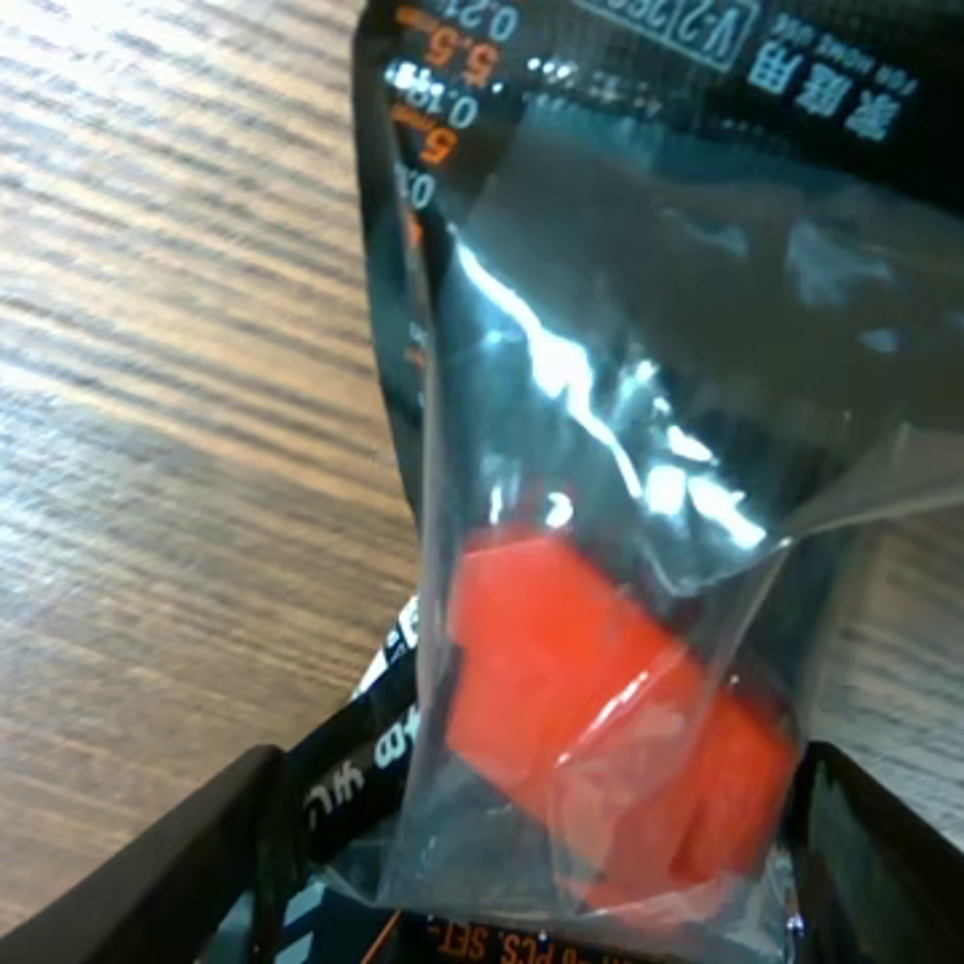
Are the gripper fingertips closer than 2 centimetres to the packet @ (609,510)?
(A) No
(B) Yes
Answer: (A) No
